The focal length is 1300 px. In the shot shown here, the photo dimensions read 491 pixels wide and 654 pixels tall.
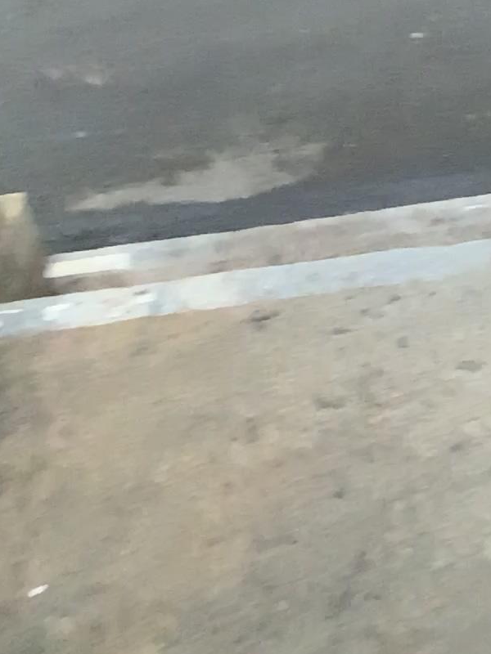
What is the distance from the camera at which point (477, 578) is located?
5.04ft

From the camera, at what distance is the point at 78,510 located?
1.77m

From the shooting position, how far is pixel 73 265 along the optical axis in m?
2.48

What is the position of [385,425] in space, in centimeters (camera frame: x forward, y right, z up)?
(177, 19, -13)

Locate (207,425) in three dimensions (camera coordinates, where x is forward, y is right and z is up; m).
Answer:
(1.84, -0.05, -0.14)

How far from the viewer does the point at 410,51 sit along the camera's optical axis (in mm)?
2936

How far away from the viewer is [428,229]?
2.25 metres

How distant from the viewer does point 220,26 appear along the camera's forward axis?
3.21m

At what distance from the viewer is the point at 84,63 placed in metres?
3.18

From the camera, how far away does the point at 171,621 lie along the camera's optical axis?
1.59 meters

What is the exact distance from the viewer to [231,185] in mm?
2607
